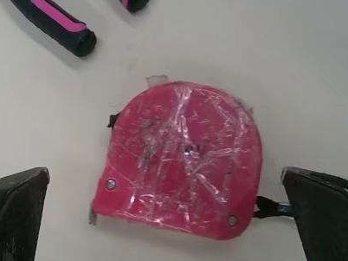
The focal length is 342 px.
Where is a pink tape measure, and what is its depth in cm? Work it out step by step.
Position in the image: (183, 158)
Edges: (109, 147), (261, 166)
Apparent span = √((261 - 109)² + (166 - 147)²) = 153 px
True span ≈ 5.7 cm
Depth = focal length · true span / apparent span = 342 · 5.7 / 153 = 12.7 cm
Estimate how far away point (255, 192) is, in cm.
12.1
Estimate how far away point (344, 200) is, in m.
0.072
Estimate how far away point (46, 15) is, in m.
0.153
